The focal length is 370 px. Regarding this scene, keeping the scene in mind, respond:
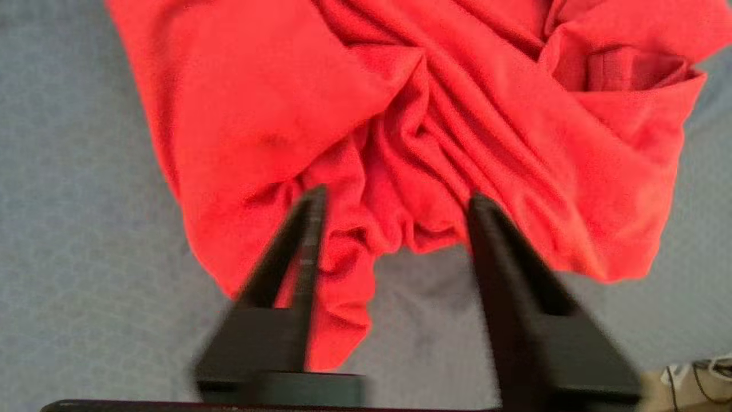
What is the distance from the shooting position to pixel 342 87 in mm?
127

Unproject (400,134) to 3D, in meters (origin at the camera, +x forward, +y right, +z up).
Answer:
(0.144, 0.014, 0.030)

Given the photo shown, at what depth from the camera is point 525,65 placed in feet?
0.478

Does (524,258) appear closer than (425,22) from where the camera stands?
Yes

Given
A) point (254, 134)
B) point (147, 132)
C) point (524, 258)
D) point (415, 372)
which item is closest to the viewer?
point (524, 258)

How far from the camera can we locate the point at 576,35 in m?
0.176

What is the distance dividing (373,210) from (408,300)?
78 mm

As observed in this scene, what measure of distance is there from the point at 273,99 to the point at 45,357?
160 millimetres

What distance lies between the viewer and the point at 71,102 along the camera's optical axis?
0.520 feet

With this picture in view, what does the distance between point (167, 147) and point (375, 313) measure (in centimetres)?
13.1

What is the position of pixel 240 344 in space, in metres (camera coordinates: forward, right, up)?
(0.064, -0.021, -0.023)

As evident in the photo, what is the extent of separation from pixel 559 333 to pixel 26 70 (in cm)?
21.0

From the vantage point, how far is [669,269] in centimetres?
24.6

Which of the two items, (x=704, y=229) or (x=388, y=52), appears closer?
(x=388, y=52)

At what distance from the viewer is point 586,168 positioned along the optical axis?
0.153 metres

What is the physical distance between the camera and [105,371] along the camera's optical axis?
0.581ft

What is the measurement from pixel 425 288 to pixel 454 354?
50mm

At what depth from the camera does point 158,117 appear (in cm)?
12.8

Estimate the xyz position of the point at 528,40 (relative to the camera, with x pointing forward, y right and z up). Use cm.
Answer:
(17.8, 7.9, 8.3)

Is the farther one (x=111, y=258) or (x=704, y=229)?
(x=704, y=229)

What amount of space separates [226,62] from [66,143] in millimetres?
90

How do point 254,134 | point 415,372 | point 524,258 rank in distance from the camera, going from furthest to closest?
point 415,372 > point 254,134 > point 524,258

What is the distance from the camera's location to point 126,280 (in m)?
0.172
